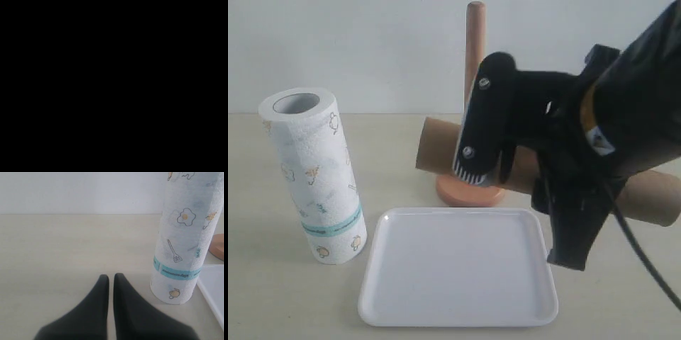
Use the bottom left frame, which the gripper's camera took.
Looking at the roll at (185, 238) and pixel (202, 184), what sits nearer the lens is pixel (202, 184).
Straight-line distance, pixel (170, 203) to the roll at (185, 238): 55 millimetres.
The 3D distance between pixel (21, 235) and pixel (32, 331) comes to 347 millimetres.
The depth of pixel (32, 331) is 275 millimetres.
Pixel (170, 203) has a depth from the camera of 243 millimetres.
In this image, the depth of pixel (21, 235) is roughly 537 millimetres.
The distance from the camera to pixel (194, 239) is 246 millimetres.
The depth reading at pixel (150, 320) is 62 millimetres.
